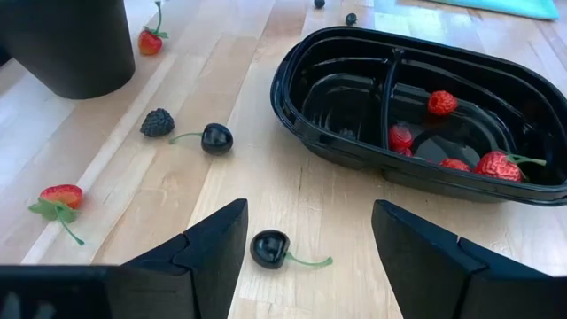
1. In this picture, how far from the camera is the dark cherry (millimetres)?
180
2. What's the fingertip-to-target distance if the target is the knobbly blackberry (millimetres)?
181
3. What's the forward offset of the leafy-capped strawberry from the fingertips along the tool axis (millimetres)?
75
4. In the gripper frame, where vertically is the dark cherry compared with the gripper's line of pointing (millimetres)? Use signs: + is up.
-57
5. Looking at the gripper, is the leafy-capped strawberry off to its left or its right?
left
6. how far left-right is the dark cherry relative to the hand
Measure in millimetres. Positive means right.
-22
